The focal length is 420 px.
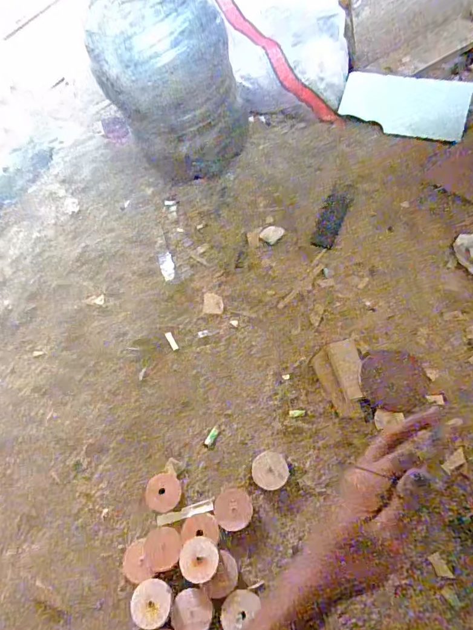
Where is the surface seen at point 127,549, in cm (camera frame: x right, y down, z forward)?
(-15.2, 32.5, 58.1)

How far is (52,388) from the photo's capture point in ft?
2.45

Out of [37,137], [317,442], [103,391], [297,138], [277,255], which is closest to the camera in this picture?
[317,442]

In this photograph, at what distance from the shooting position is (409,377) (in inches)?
24.93

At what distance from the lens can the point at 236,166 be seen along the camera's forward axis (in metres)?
0.88

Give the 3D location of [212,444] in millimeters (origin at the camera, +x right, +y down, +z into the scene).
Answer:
(-37, 196, 635)

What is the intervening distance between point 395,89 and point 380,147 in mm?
109

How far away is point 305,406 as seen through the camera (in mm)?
649

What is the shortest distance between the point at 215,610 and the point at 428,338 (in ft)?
1.58

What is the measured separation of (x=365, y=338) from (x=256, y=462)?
0.26 metres

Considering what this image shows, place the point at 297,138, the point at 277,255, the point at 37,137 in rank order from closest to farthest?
the point at 277,255 < the point at 297,138 < the point at 37,137

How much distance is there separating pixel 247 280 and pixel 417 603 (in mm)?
539

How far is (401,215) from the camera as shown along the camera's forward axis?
0.76 m

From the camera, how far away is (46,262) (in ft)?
2.98

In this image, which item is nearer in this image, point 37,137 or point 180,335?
point 180,335

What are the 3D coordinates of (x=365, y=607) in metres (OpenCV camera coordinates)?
(0.160, 0.363, 0.520)

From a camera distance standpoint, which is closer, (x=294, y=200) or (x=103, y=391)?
(x=103, y=391)

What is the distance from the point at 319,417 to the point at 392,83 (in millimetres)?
651

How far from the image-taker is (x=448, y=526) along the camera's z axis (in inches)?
21.85

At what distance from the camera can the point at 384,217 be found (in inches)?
30.25

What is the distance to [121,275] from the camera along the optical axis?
0.85 metres

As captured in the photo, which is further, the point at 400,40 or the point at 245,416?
the point at 400,40

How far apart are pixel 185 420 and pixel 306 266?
34.7 centimetres
